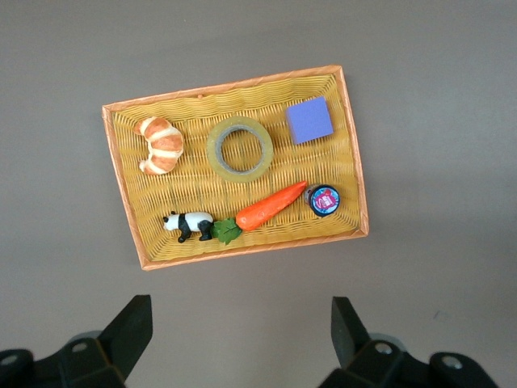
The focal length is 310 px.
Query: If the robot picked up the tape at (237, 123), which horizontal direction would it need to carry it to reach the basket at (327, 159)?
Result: Right
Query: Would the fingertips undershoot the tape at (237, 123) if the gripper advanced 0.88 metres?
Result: No
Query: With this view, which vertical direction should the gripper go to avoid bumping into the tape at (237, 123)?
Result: Down
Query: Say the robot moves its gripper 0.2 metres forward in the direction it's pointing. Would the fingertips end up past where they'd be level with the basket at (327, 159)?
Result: No
